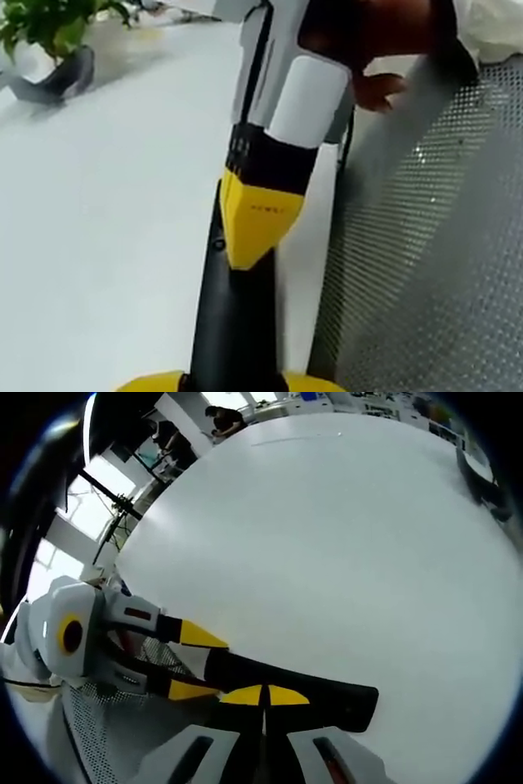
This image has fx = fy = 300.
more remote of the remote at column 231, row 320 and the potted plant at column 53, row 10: potted plant
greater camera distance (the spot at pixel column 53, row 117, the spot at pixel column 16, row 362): spot at pixel column 53, row 117
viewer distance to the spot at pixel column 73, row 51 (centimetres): 44
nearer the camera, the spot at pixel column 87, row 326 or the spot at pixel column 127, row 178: spot at pixel column 87, row 326
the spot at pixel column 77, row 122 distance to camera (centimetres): 35
